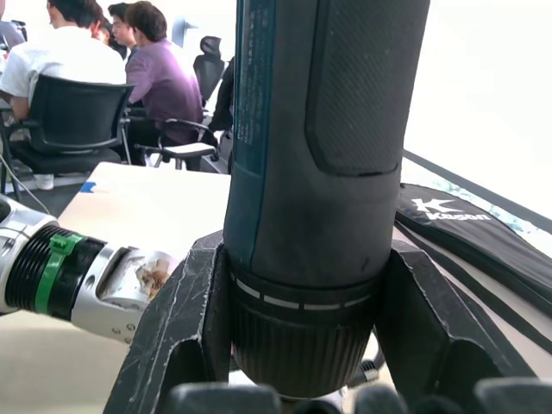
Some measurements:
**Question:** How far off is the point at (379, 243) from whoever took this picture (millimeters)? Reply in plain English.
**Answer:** The estimated depth of the point at (379, 243) from the camera is 71 mm.

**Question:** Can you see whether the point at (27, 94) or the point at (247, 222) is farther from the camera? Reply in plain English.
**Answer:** Looking at the point at (27, 94) and the point at (247, 222), the one further back is the point at (27, 94).

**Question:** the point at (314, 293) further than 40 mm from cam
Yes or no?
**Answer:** Yes

